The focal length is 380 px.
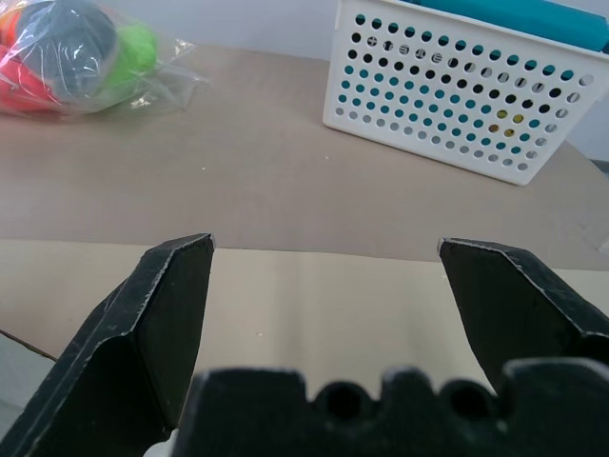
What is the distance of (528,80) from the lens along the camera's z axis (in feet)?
0.954

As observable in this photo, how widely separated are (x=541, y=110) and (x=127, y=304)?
0.349 metres

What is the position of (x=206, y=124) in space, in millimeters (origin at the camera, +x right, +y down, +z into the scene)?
(-89, -96, 351)

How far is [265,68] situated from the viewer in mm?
470

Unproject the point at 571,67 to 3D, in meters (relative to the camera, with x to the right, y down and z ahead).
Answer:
(0.200, -0.119, 0.279)

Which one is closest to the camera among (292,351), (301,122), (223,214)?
(292,351)

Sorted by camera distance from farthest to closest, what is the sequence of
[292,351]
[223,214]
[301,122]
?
[301,122] > [223,214] > [292,351]

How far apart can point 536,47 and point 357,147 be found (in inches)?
6.10

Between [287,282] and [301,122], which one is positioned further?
[301,122]

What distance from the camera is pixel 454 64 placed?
30.1cm

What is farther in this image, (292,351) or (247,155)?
(247,155)

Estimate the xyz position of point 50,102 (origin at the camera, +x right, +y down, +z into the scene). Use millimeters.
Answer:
(-192, -96, 285)

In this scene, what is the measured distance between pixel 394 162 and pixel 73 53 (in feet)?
0.905

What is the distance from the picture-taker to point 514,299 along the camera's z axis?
71mm

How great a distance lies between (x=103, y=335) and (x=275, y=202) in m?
0.225

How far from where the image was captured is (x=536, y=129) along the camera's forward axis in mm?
311

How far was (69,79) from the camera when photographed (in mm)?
281

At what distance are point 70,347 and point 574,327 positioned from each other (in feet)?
0.255

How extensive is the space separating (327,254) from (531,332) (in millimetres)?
171

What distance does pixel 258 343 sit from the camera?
0.600ft

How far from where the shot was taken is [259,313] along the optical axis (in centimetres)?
19.6

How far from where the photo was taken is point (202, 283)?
92 mm
